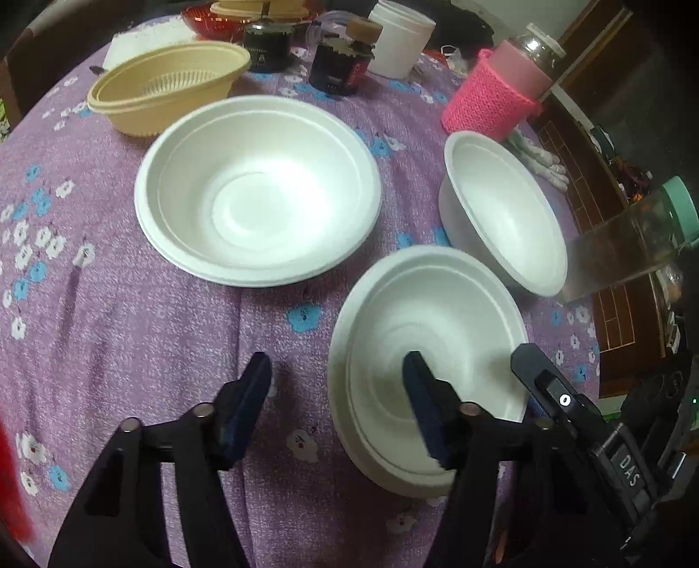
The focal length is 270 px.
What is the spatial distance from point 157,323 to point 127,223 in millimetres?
73

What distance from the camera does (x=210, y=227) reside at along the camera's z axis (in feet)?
0.490

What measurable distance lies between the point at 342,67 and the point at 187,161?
18.0 cm

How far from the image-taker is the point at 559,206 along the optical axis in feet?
0.966

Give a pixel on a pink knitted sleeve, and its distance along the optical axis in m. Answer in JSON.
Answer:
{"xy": [493, 94], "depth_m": 0.184}

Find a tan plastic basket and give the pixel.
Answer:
(171, 88)

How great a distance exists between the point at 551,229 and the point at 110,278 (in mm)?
353

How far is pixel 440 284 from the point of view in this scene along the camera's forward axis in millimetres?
149

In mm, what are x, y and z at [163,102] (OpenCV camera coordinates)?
(-112, -119, 117)

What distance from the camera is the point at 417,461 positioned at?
112mm

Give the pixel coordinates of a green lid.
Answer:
(681, 206)

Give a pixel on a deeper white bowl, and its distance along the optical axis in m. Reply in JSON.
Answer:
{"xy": [502, 209], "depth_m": 0.222}

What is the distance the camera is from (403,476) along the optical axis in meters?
0.098

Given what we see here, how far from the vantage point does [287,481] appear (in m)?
0.116

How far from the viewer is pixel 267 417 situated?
0.415 feet

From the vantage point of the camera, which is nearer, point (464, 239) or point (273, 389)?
point (273, 389)

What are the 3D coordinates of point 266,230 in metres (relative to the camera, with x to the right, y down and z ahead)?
(-0.043, -0.034, 0.159)

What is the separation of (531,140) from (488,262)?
0.433 metres

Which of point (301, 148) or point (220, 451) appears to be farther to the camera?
point (301, 148)

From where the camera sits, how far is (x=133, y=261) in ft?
0.425

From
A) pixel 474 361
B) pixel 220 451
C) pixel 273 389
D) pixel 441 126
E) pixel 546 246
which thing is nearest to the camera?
pixel 220 451

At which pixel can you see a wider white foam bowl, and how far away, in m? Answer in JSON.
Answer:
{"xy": [258, 187], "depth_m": 0.166}
